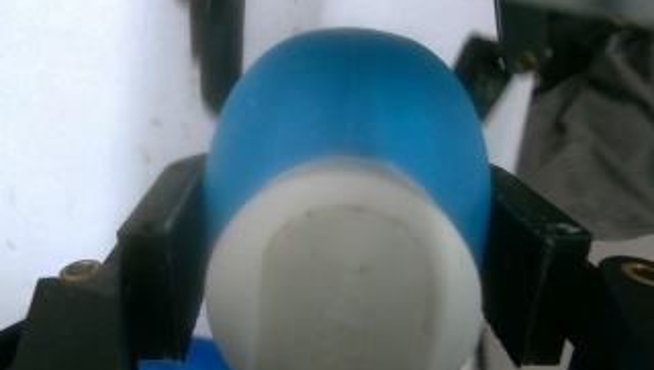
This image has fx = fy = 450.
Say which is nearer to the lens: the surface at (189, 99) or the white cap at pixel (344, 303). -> Pretty sure it's the white cap at pixel (344, 303).
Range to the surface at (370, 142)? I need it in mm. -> Its depth is about 75 millimetres.
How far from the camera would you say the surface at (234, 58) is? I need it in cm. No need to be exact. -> It's about 14 centimetres away.
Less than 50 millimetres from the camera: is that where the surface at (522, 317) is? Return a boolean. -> false
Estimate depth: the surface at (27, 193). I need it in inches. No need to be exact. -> Estimated at 14 inches.
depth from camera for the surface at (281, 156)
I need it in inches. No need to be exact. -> I'd estimate 3 inches.
